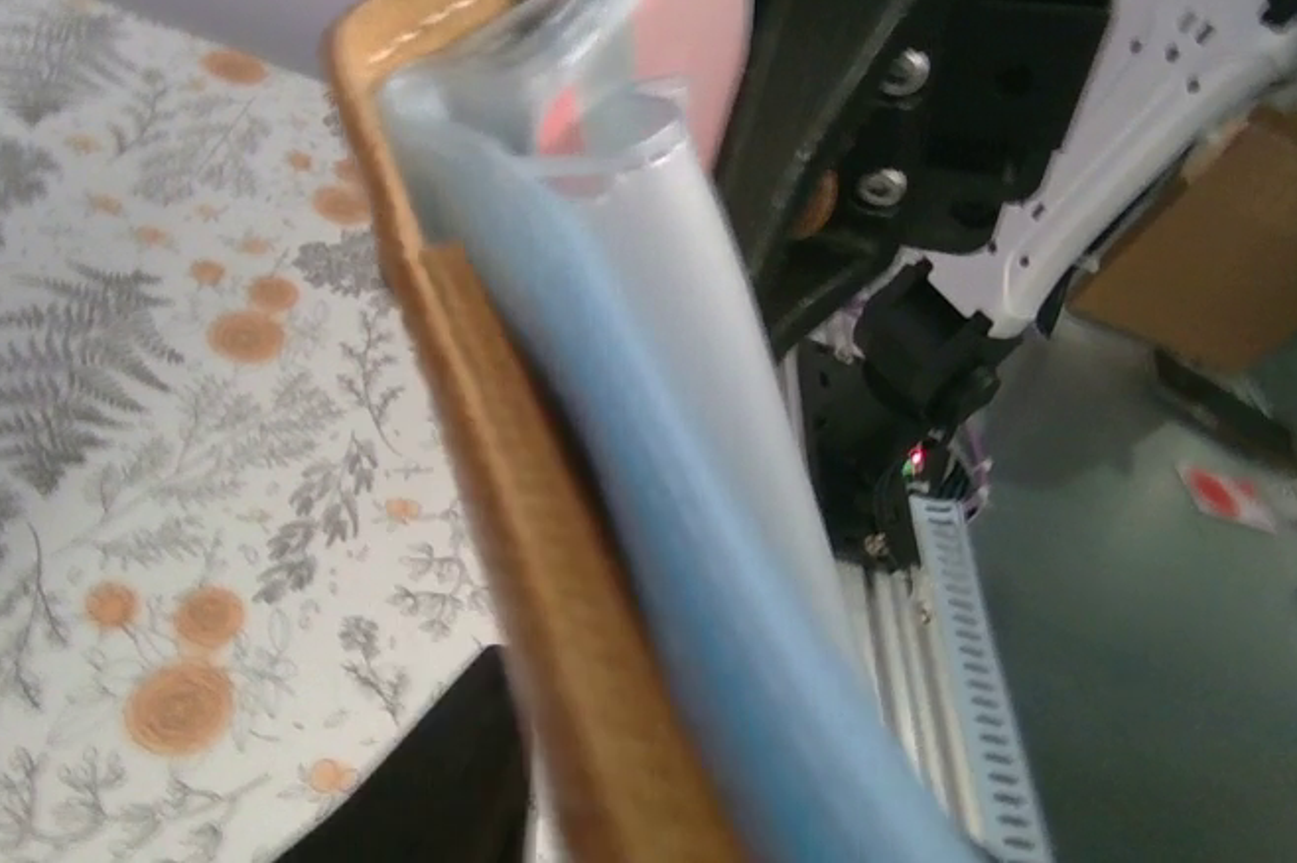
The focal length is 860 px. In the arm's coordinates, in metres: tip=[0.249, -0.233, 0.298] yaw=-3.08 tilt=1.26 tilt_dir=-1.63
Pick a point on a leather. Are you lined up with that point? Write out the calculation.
Leather: pixel (556, 558)
Going straight down, the gripper lands at: (642, 696)
Gap right in the image ≈ -0.018 m
Gap up in the image ≈ -0.007 m, ignoring height (the point only appears above the landing spot because of the viewpoint)
Image right, in the arm's axes = (cos(yaw), sin(yaw)) = (cos(-3.08), sin(-3.08)) = (-0.998, -0.062)
Image up, in the arm's axes = (-sin(yaw), cos(yaw)) = (0.062, -0.998)
Move = gap right * image right + gap up * image up = -0.018 * (-0.998, -0.062) + (-0.007) * (0.062, -0.998) = (0.018, 0.008) m
Goal = tip + move = (0.249, -0.233) + (0.018, 0.008) = (0.267, -0.225) m
Length of the move = sqrt(0.018^2 + 0.008^2) = 0.01970 m
Lined up (within 0.02 m)? 0.01970 < 0.02, so yes
